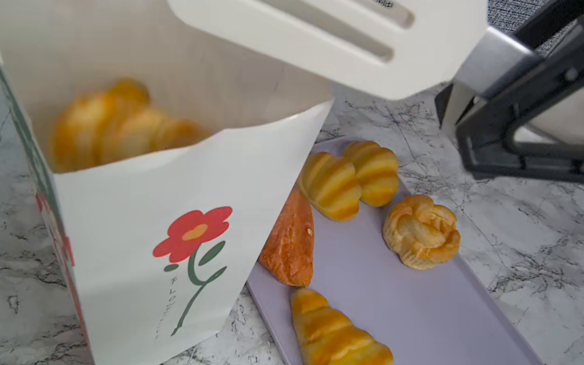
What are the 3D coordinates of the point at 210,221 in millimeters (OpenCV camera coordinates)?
(-39, 18, 178)

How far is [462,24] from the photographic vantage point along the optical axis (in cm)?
11.6

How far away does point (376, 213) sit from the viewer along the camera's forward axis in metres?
0.509

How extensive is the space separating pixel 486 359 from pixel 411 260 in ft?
0.402

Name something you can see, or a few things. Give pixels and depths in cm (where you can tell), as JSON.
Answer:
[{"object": "reddish-brown croissant", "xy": [290, 243], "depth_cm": 39.8}, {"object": "twisted ring", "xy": [422, 232]}]

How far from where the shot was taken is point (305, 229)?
1.403ft

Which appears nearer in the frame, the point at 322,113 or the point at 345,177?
the point at 322,113

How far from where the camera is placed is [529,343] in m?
0.474

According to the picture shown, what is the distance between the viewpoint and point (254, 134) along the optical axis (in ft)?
0.466

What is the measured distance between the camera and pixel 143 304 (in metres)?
0.205

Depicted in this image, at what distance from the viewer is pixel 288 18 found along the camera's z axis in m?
0.114

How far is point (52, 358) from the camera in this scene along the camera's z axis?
0.296 meters

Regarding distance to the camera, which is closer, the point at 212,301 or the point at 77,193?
the point at 77,193

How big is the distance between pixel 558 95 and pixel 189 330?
271 millimetres

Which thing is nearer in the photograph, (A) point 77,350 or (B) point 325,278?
(A) point 77,350

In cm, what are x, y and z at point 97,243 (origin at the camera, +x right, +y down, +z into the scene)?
(-7.3, 2.2, 13.9)

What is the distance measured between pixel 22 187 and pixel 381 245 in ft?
1.320

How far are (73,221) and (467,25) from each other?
0.437ft
